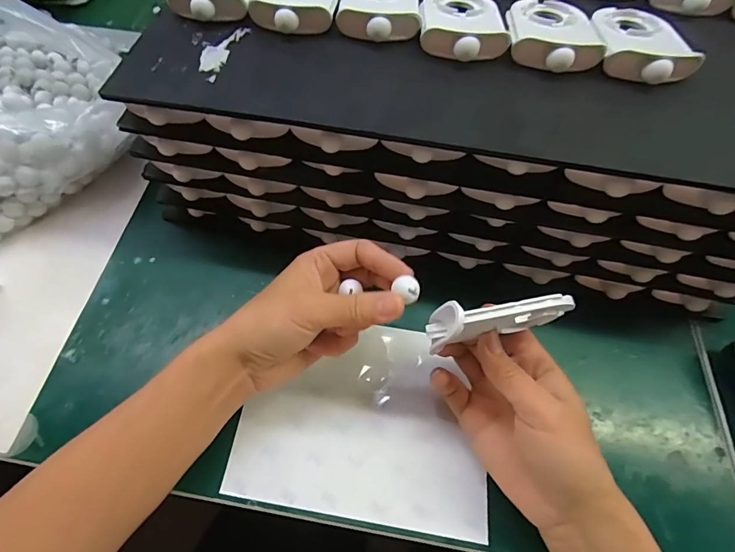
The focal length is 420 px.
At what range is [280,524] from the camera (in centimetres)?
43.8

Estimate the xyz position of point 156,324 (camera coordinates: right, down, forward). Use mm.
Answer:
(-169, 39, 324)

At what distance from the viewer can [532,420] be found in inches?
9.57

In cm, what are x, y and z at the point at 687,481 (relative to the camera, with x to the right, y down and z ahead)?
(21.5, 13.9, 30.4)

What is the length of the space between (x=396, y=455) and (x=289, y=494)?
76 mm

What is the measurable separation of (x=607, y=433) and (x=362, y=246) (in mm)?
219

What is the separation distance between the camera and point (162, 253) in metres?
0.359

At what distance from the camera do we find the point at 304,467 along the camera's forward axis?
0.929 feet

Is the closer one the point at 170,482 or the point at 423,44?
the point at 170,482

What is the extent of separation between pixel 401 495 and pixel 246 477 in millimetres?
103

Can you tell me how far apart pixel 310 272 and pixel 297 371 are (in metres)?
0.068

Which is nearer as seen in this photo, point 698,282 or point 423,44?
point 423,44

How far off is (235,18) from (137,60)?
7.8 centimetres

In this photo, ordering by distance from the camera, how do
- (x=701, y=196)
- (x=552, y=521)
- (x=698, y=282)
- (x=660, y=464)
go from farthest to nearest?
(x=698, y=282) → (x=660, y=464) → (x=701, y=196) → (x=552, y=521)

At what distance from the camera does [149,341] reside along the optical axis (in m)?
0.317

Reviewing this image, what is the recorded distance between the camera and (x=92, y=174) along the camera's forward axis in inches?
14.83

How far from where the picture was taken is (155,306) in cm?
33.1

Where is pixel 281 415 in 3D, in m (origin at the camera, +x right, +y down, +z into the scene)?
(-0.063, 0.101, 0.301)

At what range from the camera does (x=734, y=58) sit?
1.056 ft

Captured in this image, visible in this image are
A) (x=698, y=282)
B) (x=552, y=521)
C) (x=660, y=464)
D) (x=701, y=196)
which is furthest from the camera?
(x=698, y=282)

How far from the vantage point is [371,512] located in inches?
10.67

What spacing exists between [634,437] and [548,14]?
311 millimetres
